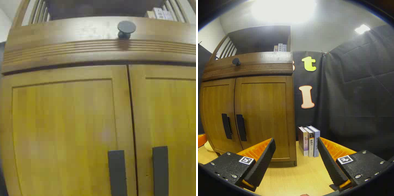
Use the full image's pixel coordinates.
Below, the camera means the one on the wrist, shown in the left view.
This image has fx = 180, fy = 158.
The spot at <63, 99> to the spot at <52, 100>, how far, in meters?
about 0.019 m
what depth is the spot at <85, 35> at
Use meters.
about 0.329 m
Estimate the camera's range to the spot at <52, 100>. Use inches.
about 11.8 in
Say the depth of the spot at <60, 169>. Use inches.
about 10.8 in
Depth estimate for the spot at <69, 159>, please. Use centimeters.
about 27.8 cm
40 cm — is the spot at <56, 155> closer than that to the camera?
yes
